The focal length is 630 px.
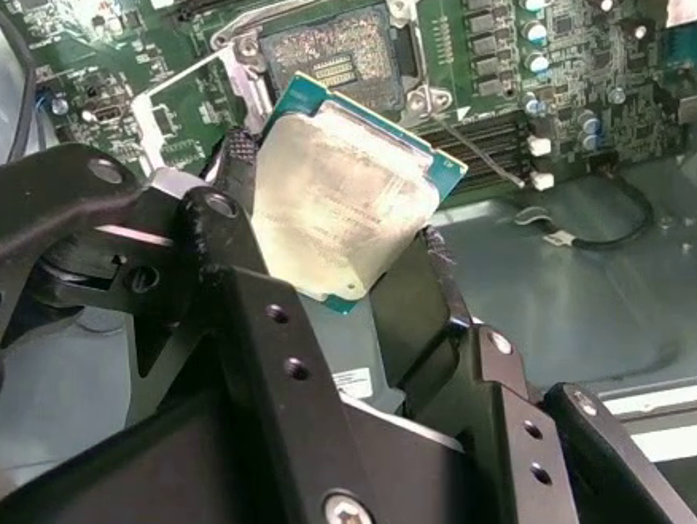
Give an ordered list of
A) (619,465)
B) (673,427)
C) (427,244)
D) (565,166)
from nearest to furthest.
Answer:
(619,465) → (427,244) → (673,427) → (565,166)

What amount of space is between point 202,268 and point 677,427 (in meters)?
0.200

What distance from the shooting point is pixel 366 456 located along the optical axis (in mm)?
82

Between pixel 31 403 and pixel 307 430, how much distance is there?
0.923 ft

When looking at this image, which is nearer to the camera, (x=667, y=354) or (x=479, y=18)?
(x=667, y=354)

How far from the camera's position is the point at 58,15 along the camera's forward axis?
0.272 metres

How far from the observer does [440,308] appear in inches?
5.21

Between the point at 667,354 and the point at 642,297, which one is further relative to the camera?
the point at 642,297

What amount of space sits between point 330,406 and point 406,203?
7.7 cm

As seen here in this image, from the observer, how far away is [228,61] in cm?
27.9

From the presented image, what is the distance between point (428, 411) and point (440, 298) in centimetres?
2.6

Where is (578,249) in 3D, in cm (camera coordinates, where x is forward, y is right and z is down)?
(30.6, 10.7, -0.6)

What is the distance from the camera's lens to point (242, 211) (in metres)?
0.116

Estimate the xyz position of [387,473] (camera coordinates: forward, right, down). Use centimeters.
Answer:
(8.1, 0.5, 2.7)

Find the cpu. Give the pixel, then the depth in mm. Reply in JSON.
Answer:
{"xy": [339, 203], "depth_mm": 144}

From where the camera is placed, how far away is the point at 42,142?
0.320 meters

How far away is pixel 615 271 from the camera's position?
0.945ft

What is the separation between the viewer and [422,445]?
0.091 m
